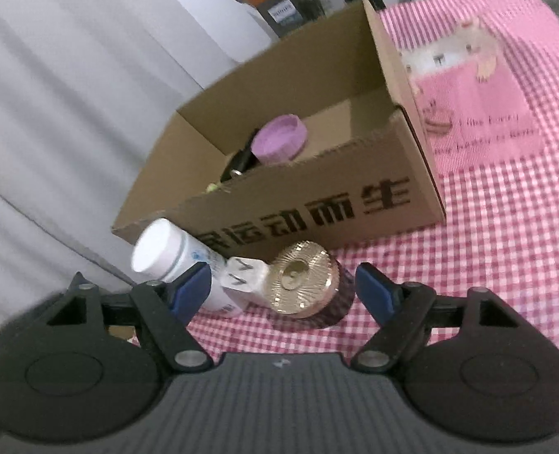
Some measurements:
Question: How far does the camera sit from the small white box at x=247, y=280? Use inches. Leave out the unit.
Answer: 9.3

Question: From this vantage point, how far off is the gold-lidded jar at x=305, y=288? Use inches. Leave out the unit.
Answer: 8.1

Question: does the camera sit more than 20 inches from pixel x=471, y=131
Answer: Nope.

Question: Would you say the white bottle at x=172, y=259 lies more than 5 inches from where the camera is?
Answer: Yep.

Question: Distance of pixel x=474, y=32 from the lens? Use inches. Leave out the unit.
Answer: 10.7

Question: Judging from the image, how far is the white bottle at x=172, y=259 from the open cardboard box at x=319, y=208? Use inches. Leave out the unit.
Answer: 4.6

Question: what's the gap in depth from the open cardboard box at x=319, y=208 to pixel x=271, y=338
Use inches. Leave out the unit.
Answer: 1.8

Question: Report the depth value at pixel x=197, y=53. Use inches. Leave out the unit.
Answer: 53.5

